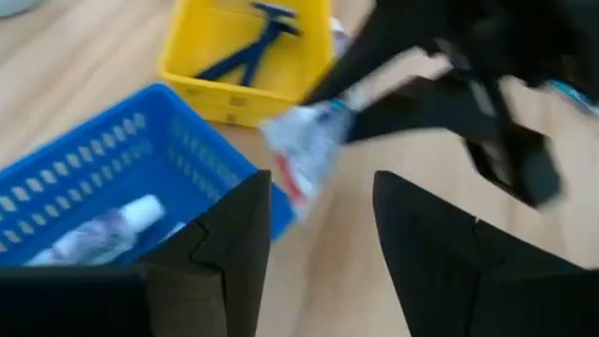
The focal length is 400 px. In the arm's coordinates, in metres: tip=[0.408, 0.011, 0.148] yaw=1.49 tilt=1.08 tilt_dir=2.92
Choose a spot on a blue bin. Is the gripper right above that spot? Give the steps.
Blue bin: at (147, 150)
Where the gripper would land: (238, 326)
Offset right in the image ≈ -0.070 m
Offset up in the image ≈ 0.096 m
Image right, in the arm's axes = (cos(yaw), sin(yaw)) = (cos(1.49), sin(1.49)) = (0.081, 0.997)
Image up, in the arm's axes = (-sin(yaw), cos(yaw)) = (-0.997, 0.081)
Move = offset right · image right + offset up · image up = -0.070 · (0.081, 0.997) + 0.096 · (-0.997, 0.081) = (-0.101, -0.062) m
Goal = tip + move = (0.408, 0.011) + (-0.101, -0.062) = (0.307, -0.051) m
Length of the move = √((-0.101)² + (-0.062)²) = 0.119 m
Lined up (within 0.02 m)? 0.119 ≥ 0.02, so no
